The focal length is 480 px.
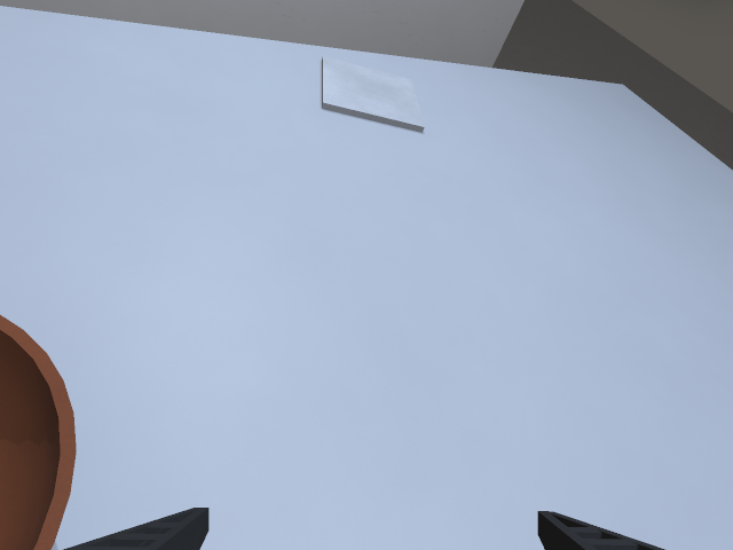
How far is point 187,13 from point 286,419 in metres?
0.512

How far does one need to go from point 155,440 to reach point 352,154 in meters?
0.191

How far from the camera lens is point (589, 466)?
0.183m

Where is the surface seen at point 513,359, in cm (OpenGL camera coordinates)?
(6.4, -3.7, -20.9)

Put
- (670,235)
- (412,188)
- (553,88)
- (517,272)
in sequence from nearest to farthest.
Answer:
(517,272), (412,188), (670,235), (553,88)

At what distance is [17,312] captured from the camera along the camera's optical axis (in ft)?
0.520

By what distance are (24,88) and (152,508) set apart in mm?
216

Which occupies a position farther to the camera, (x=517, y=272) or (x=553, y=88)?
(x=553, y=88)

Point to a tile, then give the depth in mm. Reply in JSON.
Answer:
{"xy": [370, 94], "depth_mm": 330}

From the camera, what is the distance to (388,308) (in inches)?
8.17

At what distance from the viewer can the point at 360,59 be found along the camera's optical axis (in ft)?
1.235

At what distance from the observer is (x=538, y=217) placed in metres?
0.295

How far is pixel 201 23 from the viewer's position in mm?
529

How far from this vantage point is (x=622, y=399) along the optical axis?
8.33 inches

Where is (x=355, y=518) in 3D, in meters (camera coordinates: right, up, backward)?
(-0.003, -0.074, -0.146)

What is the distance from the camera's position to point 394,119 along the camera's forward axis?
1.036 feet

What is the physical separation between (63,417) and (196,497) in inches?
1.84

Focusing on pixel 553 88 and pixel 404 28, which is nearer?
pixel 553 88
